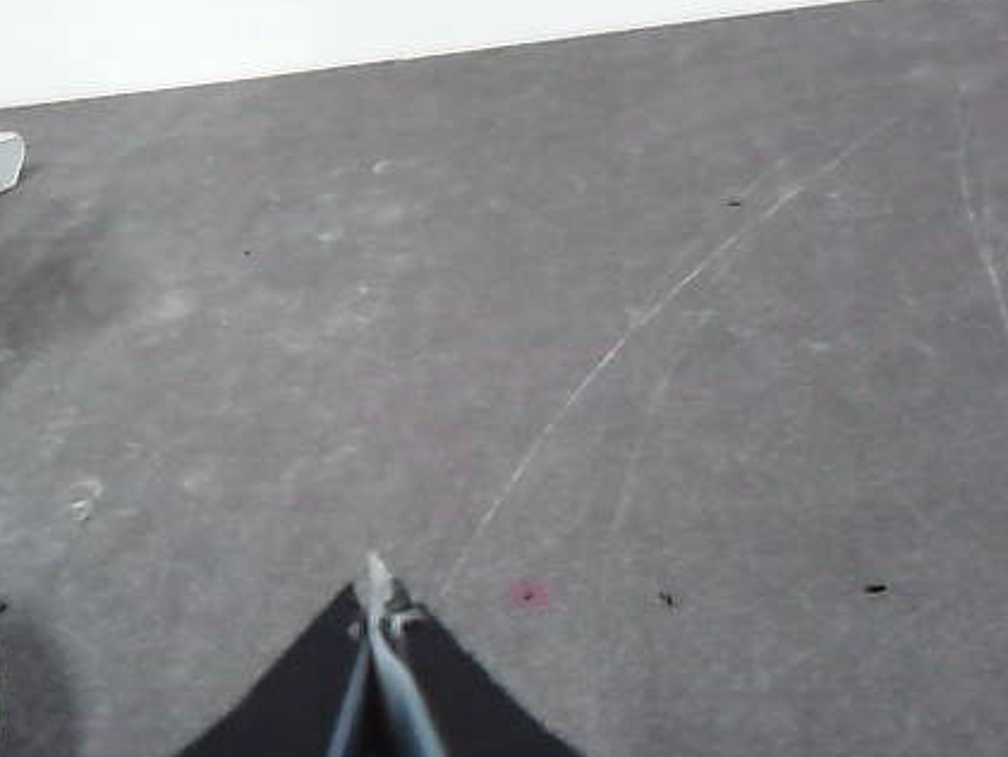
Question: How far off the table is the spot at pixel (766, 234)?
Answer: It's 0 millimeters up.

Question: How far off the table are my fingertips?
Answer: The tips are 123 millimeters up.

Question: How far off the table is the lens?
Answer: The camera is at 214 millimeters.

